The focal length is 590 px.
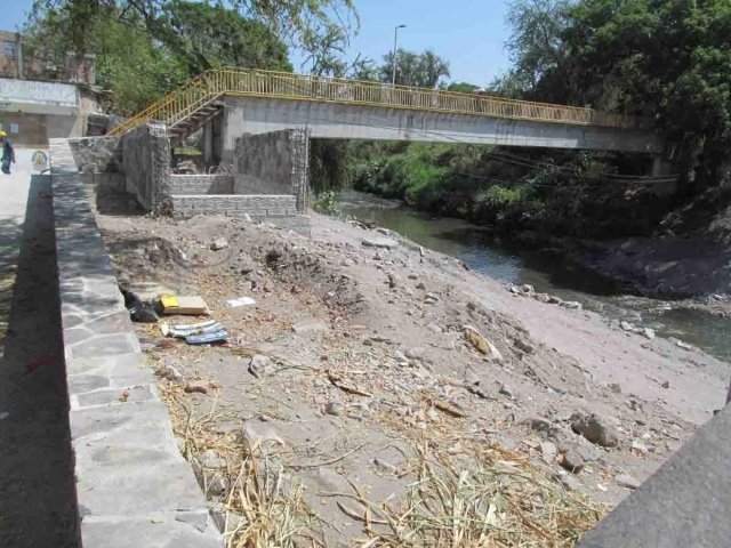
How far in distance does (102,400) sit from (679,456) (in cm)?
285

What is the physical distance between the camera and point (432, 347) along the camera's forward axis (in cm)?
644

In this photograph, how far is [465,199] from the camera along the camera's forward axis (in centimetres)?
3350

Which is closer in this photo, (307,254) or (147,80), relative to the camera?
(307,254)

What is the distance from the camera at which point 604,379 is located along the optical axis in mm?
8859

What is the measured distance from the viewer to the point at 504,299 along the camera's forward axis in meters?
13.0

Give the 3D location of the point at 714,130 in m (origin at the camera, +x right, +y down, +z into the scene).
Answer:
(13.35, -5.48, 22.58)

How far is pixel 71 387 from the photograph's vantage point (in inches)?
129

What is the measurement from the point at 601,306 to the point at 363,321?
41.4 ft

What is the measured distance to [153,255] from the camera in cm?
773

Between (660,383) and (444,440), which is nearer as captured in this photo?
(444,440)

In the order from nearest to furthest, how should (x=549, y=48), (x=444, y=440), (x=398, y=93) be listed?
(x=444, y=440) → (x=398, y=93) → (x=549, y=48)

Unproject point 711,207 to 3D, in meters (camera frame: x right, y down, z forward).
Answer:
(13.67, -2.64, 23.36)

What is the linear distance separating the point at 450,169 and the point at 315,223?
938 inches

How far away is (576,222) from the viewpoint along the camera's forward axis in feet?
89.0

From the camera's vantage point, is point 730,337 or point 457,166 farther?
point 457,166

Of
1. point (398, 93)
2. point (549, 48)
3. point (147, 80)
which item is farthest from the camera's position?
point (549, 48)

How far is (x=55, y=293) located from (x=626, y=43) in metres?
23.9

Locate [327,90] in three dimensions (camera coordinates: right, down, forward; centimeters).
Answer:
(-130, -625, 2011)

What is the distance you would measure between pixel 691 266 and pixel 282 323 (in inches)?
725

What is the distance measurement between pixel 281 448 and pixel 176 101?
1749 centimetres

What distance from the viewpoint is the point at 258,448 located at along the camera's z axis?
349 cm

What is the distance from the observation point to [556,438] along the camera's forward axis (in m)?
4.62
